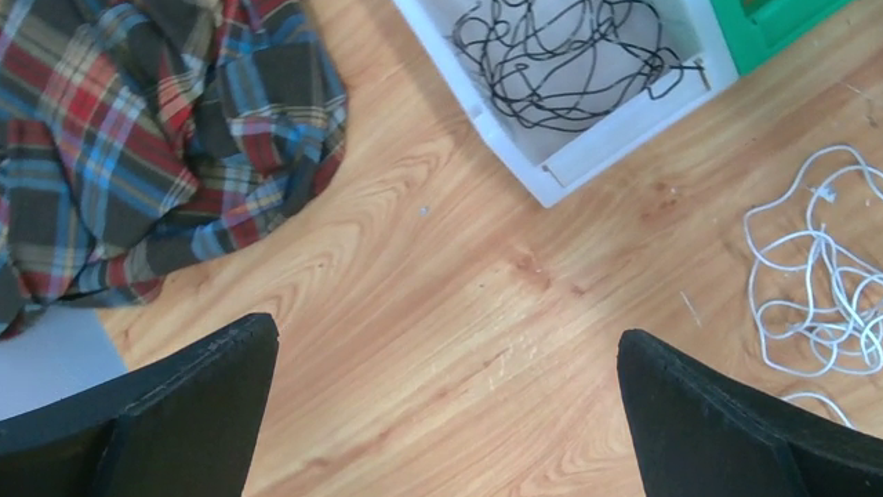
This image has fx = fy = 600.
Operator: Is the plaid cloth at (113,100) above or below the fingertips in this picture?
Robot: above
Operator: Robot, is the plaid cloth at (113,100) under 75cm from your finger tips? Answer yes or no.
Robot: yes
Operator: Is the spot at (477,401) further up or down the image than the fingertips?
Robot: down
